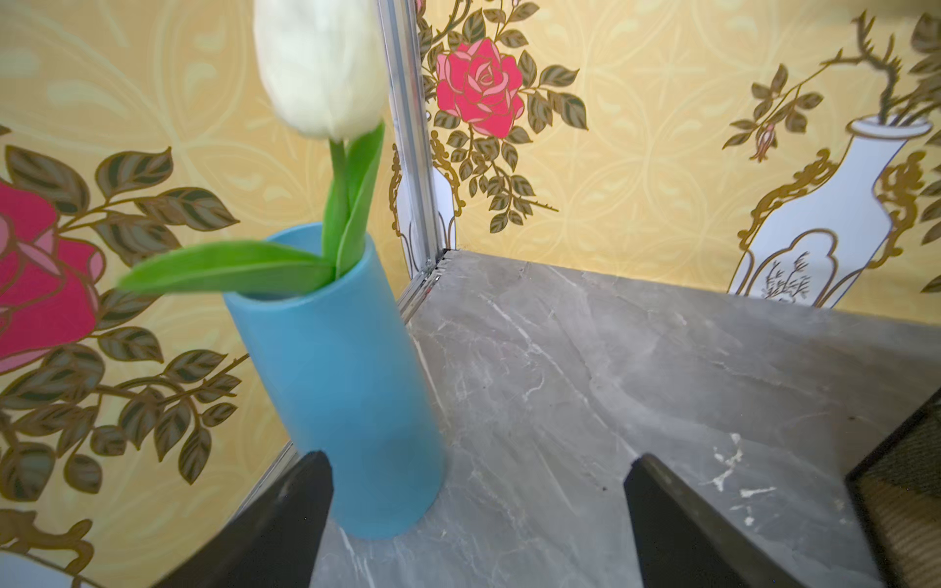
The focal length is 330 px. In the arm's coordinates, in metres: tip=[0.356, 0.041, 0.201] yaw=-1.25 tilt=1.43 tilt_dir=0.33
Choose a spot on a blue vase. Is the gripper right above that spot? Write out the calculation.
Blue vase: pixel (336, 386)
Going straight down, the gripper lands: below the picture
Gap right in the picture ~ -0.071 m
Gap up in the picture ~ 0.059 m
Picture right, in the arm's axes = (cos(yaw), sin(yaw)) = (cos(-1.25), sin(-1.25)) = (0.315, -0.949)
Picture up, in the arm's axes = (-sin(yaw), cos(yaw)) = (0.949, 0.315)
Move = gap right * picture right + gap up * picture up = -0.071 * (0.315, -0.949) + 0.059 * (0.949, 0.315) = (0.034, 0.086) m
Target = tip + move = (0.356, 0.041) + (0.034, 0.086) = (0.390, 0.127) m
Length of the move = sqrt(0.034**2 + 0.086**2) = 0.092 m
Lined up (within 0.02 m)? 0.092 >= 0.02, so no
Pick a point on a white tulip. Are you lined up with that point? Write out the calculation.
White tulip: pixel (321, 65)
Going straight down, the gripper lands: below the picture
Gap right in the picture ~ -0.032 m
Gap up in the picture ~ 0.041 m
Picture right, in the arm's axes = (cos(yaw), sin(yaw)) = (cos(-1.25), sin(-1.25)) = (0.315, -0.949)
Picture up, in the arm's axes = (-sin(yaw), cos(yaw)) = (0.949, 0.315)
Move = gap right * picture right + gap up * picture up = -0.032 * (0.315, -0.949) + 0.041 * (0.949, 0.315) = (0.029, 0.043) m
Target = tip + move = (0.356, 0.041) + (0.029, 0.043) = (0.385, 0.084) m
Length of the move = sqrt(0.029**2 + 0.043**2) = 0.052 m
Lined up (within 0.02 m)? 0.052 >= 0.02, so no
